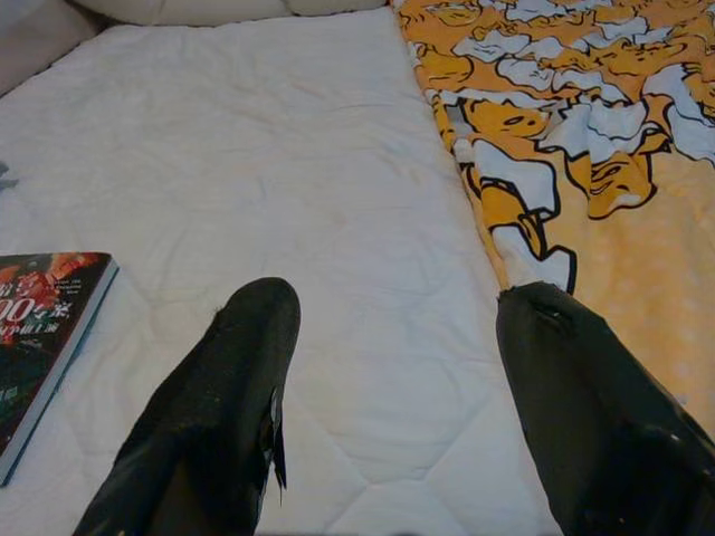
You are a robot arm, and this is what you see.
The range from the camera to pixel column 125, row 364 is 36.8 centimeters.
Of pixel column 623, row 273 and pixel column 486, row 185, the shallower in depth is pixel column 623, row 273.
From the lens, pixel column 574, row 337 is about 7.4 centimeters away.
